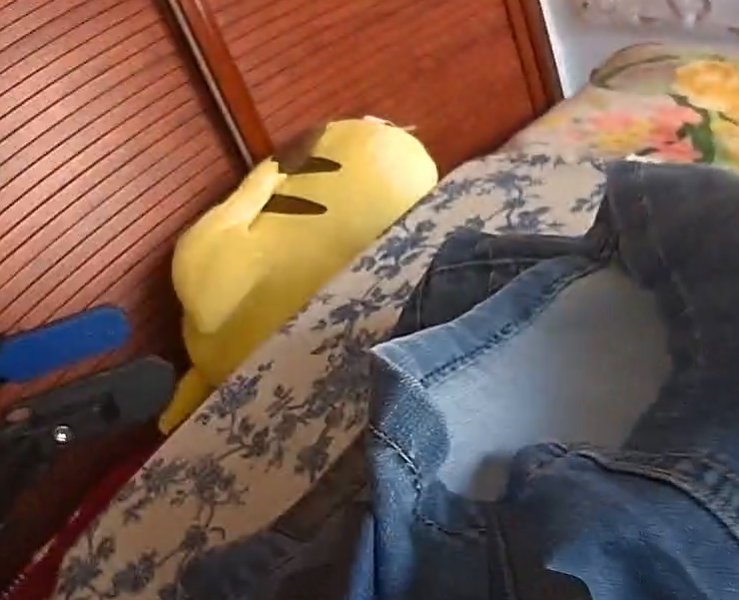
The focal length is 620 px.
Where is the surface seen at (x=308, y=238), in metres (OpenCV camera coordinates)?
(-0.071, -0.072, 0.720)

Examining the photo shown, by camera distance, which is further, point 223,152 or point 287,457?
point 223,152

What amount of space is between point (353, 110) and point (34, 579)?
0.826 m

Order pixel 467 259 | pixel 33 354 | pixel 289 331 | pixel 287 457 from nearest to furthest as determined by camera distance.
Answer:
pixel 33 354 < pixel 467 259 < pixel 287 457 < pixel 289 331

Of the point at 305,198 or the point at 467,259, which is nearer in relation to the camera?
the point at 467,259

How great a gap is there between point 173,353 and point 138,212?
0.212 meters

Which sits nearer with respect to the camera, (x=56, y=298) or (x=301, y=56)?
(x=56, y=298)

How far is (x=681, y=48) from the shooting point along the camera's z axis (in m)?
1.207

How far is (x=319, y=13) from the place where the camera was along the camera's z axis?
0.888 m

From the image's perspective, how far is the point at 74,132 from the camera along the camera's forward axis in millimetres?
716

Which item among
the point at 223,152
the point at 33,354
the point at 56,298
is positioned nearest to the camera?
the point at 33,354

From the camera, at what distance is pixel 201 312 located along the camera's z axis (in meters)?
0.664

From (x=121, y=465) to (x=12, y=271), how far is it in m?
0.293

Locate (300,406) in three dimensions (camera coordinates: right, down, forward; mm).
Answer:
(-39, 60, 348)

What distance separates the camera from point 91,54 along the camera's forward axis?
27.83 inches

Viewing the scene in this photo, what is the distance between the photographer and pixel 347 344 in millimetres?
375

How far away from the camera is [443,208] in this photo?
1.527 ft

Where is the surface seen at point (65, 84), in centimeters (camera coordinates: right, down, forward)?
(-39.3, -28.2, 69.4)

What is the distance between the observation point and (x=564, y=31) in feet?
6.932

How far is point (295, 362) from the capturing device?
0.382 metres

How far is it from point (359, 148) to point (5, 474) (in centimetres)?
66.7

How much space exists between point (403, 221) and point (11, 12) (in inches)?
23.08

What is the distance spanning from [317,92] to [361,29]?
14.1 cm
